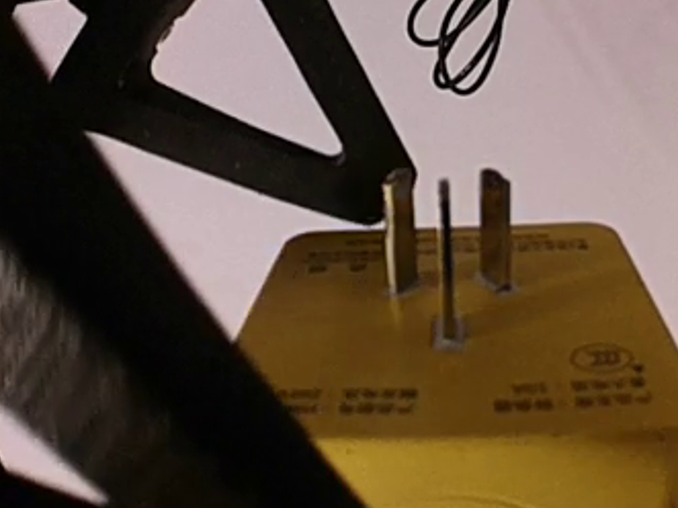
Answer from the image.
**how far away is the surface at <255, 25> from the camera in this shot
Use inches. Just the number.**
27.0

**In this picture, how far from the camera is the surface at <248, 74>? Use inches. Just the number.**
27.1

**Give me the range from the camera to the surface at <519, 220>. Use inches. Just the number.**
24.2

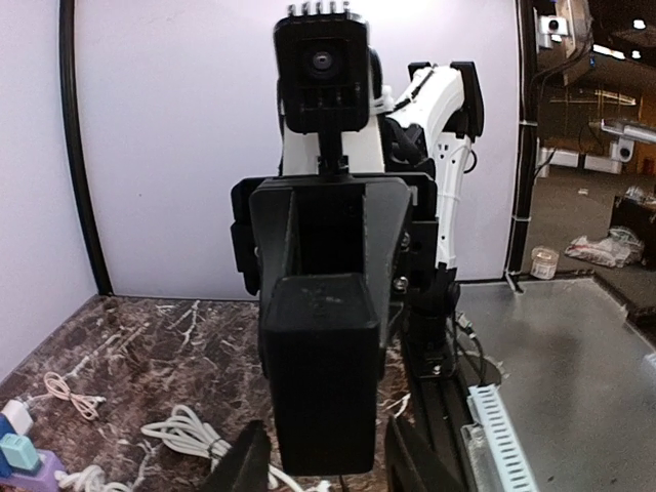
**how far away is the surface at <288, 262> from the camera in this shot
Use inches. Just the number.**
4.7

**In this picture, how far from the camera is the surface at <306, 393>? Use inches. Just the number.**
3.1

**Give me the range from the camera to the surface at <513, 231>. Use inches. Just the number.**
27.3

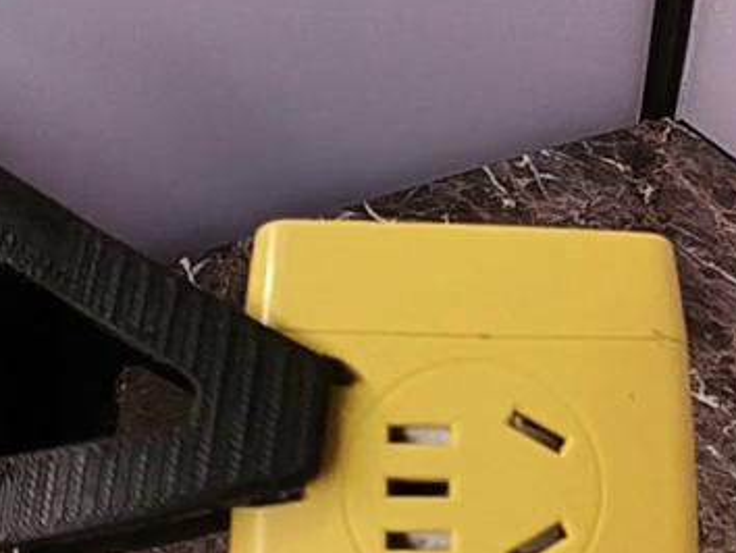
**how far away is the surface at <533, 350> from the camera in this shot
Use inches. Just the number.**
3.5

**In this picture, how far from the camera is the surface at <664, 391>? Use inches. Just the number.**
3.4

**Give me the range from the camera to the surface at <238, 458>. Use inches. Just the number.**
3.0

